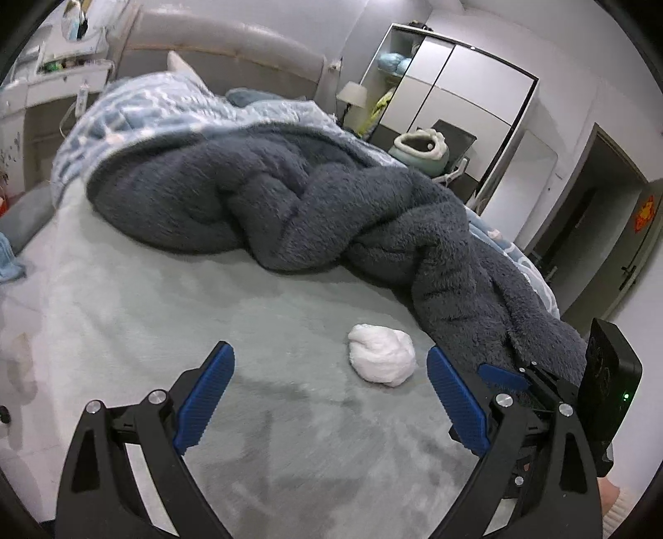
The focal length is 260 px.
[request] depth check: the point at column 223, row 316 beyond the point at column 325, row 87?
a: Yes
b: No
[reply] b
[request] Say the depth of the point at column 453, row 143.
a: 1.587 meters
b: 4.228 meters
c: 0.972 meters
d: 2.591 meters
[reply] a
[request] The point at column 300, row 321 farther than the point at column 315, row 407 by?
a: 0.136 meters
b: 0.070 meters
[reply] b
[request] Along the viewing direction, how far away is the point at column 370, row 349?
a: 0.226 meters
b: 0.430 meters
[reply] a
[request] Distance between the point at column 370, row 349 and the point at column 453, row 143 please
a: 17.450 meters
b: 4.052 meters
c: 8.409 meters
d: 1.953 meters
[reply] d
